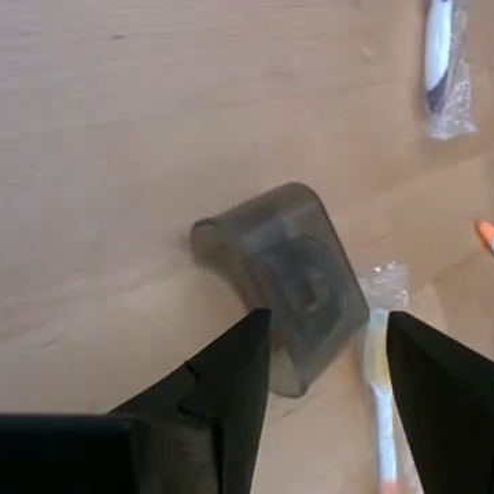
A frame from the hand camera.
Relative to my fingers, the small grey translucent case at (283, 280) is on my left.
You point straight at the orange toothbrush at (378, 398) after moving 0.025 meters to the right and 0.057 meters down.
